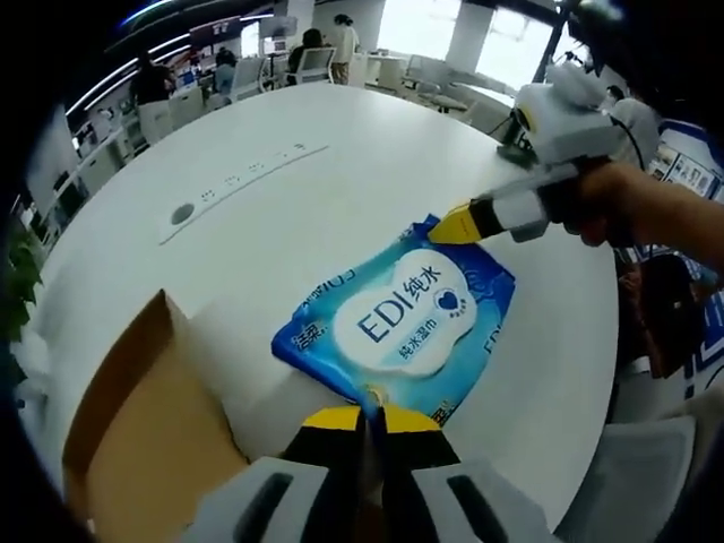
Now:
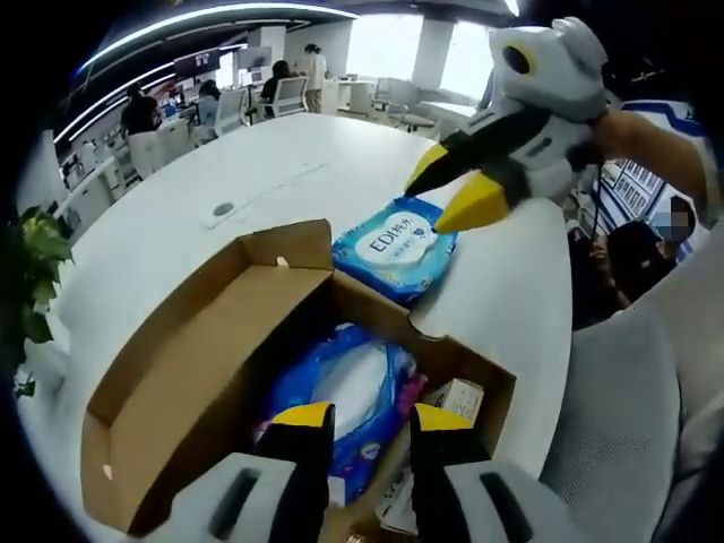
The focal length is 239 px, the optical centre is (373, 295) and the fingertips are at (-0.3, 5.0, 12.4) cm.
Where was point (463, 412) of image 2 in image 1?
out of view
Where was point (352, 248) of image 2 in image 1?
[328, 321]
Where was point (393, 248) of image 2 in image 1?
[399, 335]
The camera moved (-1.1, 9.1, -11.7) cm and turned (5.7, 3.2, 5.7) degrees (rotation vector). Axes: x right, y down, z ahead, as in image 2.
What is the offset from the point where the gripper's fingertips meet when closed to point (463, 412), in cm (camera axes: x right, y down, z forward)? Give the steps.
Match in image 1: out of view, so can't triangulate
Depth by eye ≈ 14.3 cm
Right of the camera ≈ 6.2 cm
Down from the camera ≈ 8.1 cm
From the fingertips = (right, down, depth) - fingertips = (6.2, 8.1, 14.3) - (-0.3, 5.0, 12.4) = (6.5, 3.1, 1.9) cm
Would closing now pinch that exact spot? no
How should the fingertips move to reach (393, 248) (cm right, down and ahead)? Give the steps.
Match in image 1: (399, 335)
Lens distortion: small
With the camera's turn undone = (399, 335) rotated by (-5.7, -3.2, -5.7) degrees = (391, 357)
Disparity in y = 357 - 248 = 109 px
Pixels from centre = 357 - 295 = 62 px
Depth = (focal length × move down - pixels from centre × move ahead) / disparity = (239 × 9.1 - 62 × (-11.7)) / 109 = (2174.9 - (-725.4)) / 109 = 2900.3 / 109 = 26.6 cm
Right of the camera ≈ 2.2 cm
Down from the camera ≈ -5.4 cm
From the fingertips = (right, down, depth) - fingertips = (2.2, -5.4, 26.6) - (-0.3, 5.0, 12.4) = (2.5, -10.4, 14.2) cm
Would closing now pinch that exact spot? no
